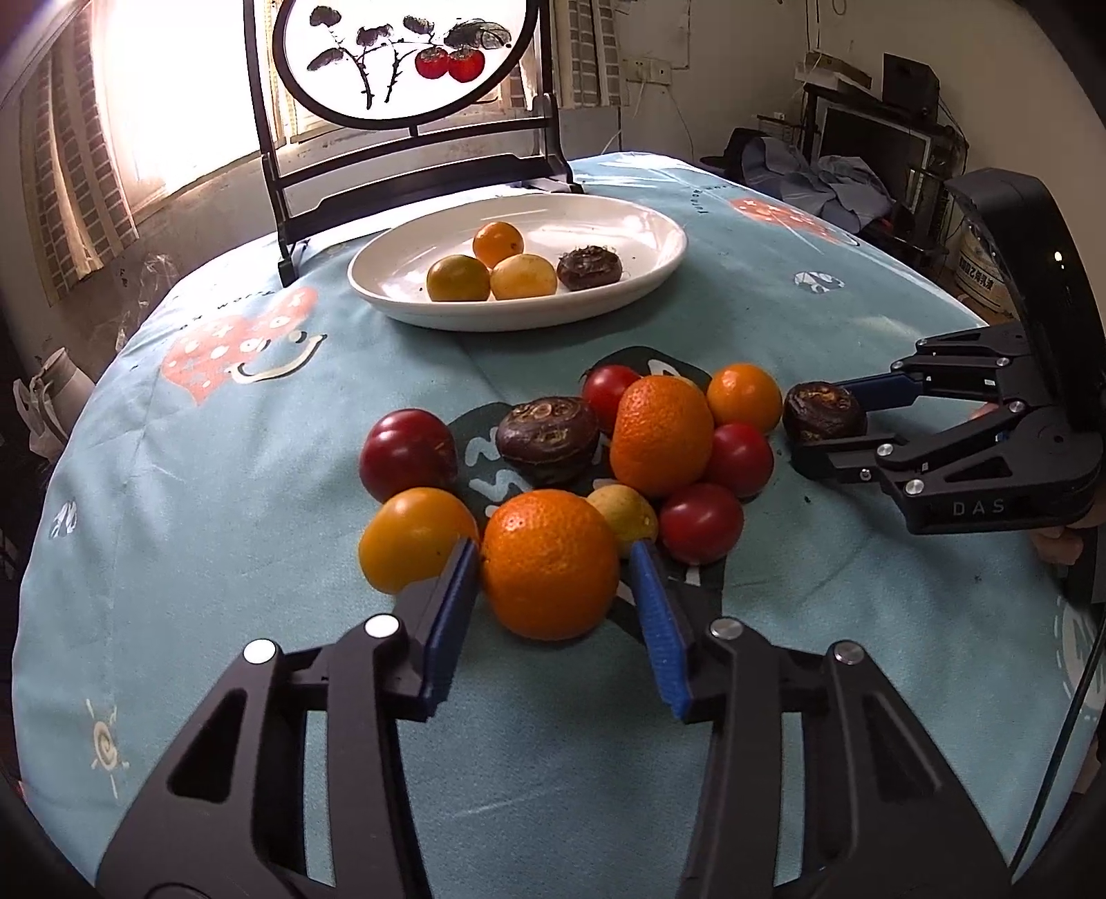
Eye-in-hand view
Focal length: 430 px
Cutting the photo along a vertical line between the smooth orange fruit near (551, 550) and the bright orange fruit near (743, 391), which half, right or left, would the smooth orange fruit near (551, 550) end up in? left
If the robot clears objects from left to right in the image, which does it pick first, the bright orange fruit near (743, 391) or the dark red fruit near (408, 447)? the dark red fruit
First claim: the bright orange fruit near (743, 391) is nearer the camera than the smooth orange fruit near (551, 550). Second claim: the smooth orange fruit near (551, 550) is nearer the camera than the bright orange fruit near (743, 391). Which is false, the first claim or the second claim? the first claim
